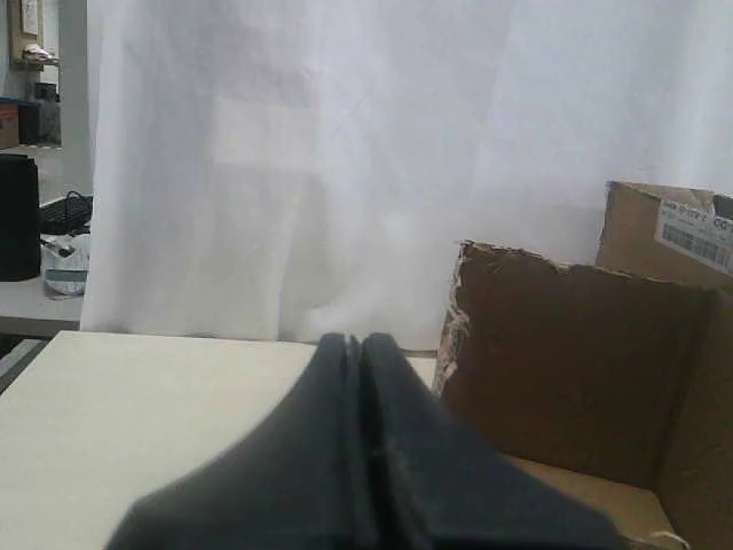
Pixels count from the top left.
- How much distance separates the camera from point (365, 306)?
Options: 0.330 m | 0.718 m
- 0.718 m
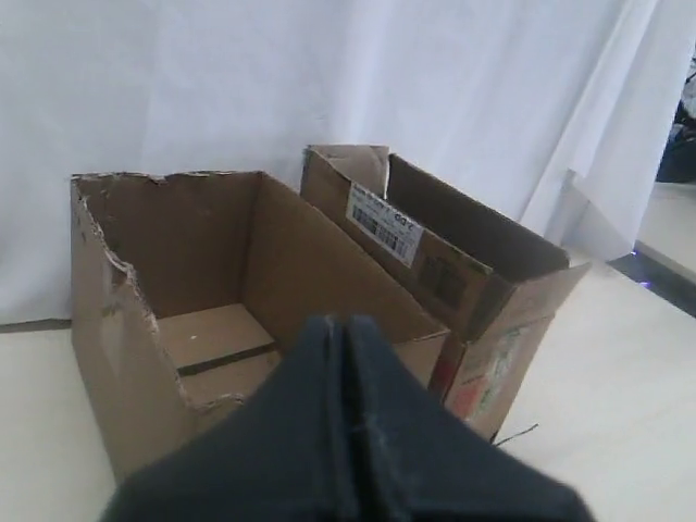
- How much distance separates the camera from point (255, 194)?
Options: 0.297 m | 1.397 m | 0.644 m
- 0.644 m
